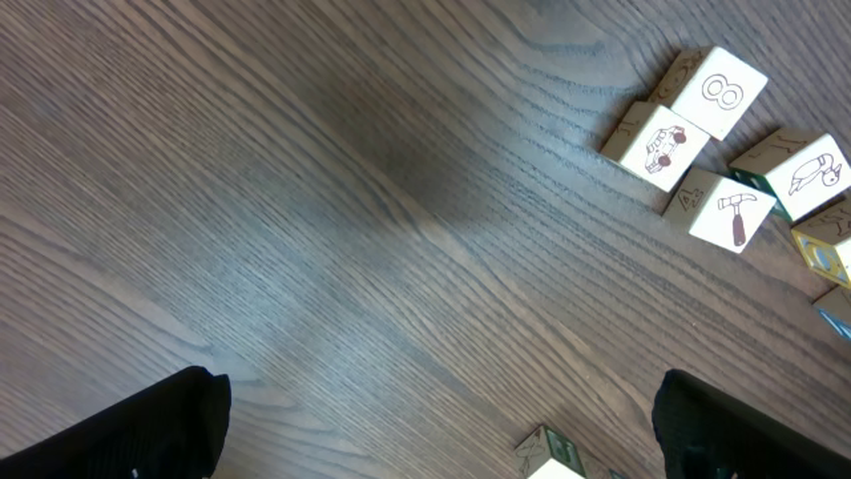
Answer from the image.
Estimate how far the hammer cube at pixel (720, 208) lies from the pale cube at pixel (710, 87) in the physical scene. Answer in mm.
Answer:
They're about 58 mm apart.
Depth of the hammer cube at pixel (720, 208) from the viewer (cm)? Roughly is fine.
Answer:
Maybe 21 cm.
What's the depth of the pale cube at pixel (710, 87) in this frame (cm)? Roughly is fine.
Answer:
I'd estimate 19 cm.
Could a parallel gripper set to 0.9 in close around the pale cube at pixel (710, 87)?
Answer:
no
